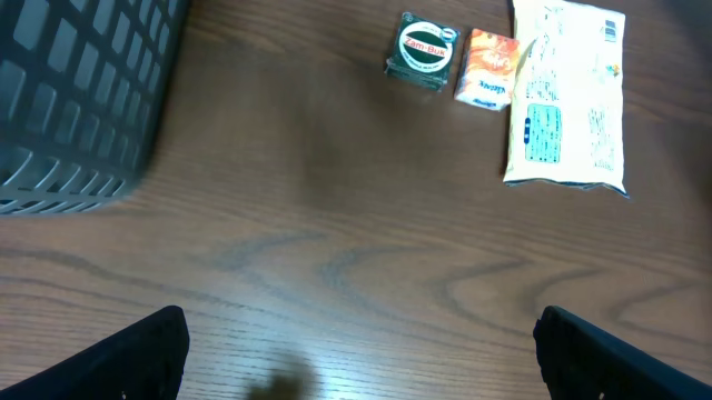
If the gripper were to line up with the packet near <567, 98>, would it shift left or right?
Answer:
I'm going with right.
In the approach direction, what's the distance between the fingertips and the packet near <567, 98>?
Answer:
11.9 in ahead.
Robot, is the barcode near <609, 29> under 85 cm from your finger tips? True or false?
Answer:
True.
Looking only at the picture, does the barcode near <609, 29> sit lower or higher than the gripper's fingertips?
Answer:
The barcode near <609, 29> is higher in the picture.
